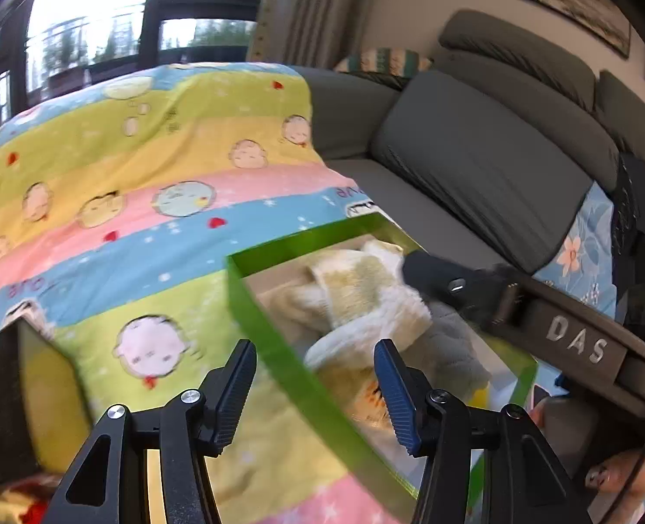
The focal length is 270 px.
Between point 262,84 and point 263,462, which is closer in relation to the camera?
point 263,462

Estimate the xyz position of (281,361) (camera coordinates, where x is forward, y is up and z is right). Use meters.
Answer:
(0.187, -0.073, -0.030)

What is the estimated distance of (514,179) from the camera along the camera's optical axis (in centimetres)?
48.4

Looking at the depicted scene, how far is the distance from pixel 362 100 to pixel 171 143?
1.680ft

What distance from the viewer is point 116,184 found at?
0.35 metres

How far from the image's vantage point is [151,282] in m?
0.26

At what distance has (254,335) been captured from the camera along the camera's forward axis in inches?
8.58

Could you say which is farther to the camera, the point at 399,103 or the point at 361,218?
the point at 399,103

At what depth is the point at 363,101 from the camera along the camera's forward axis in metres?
0.65

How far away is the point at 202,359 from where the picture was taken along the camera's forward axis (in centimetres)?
21.3

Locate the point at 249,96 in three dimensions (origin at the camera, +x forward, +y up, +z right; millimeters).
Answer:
(446, 330, -141)

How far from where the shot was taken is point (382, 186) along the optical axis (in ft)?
1.95

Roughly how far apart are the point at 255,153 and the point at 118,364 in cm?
44.8

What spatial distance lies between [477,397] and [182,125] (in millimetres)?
590

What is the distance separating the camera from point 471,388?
191 mm

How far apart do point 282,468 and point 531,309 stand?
19.9 centimetres

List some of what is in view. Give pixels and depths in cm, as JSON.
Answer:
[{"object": "green-walled box", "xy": [275, 348], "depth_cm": 18.6}, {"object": "grey sofa", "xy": [470, 173], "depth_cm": 53.9}, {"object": "grey quilted cloth", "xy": [454, 348], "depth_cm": 20.8}, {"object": "quilt", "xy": [144, 221], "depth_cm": 31.8}]
